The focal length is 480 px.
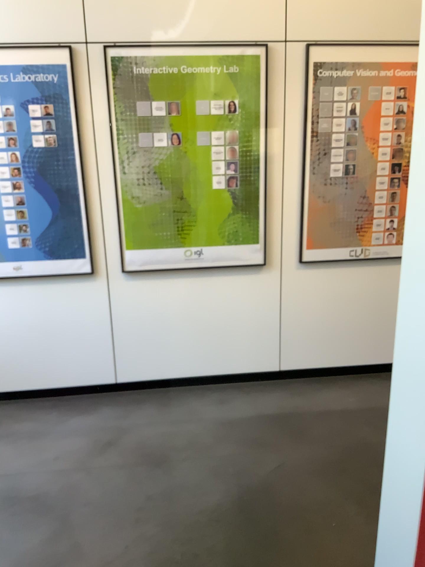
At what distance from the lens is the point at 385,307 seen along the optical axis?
3.28 metres

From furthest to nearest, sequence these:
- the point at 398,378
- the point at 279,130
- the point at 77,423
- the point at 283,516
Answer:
the point at 279,130 → the point at 283,516 → the point at 398,378 → the point at 77,423

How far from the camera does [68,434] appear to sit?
874 mm

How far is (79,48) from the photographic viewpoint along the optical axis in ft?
8.59

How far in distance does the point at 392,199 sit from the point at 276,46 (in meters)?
1.19

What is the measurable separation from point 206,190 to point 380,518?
2.10 meters

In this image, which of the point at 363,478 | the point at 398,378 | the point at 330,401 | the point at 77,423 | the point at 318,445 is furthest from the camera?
the point at 330,401

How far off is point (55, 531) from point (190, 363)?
134 centimetres

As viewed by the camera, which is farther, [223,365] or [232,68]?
[223,365]

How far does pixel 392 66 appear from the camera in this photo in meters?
2.82

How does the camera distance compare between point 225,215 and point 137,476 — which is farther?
point 225,215

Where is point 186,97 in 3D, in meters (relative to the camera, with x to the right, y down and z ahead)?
(-0.15, -1.04, 2.76)

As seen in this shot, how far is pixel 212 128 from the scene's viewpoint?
282 cm

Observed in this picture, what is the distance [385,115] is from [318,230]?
79cm

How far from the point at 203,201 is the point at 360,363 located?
5.27 feet

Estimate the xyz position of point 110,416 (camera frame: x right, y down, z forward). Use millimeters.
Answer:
(-185, 255, 877)

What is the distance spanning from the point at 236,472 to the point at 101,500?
2.19 ft

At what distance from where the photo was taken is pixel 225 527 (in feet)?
6.80

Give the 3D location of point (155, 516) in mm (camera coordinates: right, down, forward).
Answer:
(-253, 1066, 2135)

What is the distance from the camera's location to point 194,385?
3178 mm

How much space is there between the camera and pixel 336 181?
2.98 m

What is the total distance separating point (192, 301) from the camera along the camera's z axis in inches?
120

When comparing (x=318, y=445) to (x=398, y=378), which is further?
(x=318, y=445)
